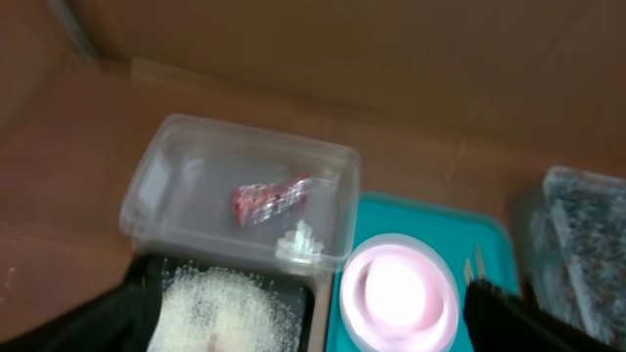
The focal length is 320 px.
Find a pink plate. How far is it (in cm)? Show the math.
Pixel: (398, 293)
Edges: (340, 292), (457, 292)
Size in pixels = 457 - 340 = 117 px
Real size ≈ 18.7 cm
Distance = focal length · real size / size in pixels = 320 · 18.7 / 117 = 51.1 cm
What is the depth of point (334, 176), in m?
0.569
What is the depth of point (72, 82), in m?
0.642
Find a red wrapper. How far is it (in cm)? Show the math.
Pixel: (261, 199)
Edges: (233, 208), (305, 194)
Size in pixels = √((305 - 233)² + (208 - 194)²) = 73 px
Real size ≈ 12.2 cm
Distance = focal length · real size / size in pixels = 320 · 12.2 / 73 = 53.5 cm
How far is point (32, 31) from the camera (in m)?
0.594
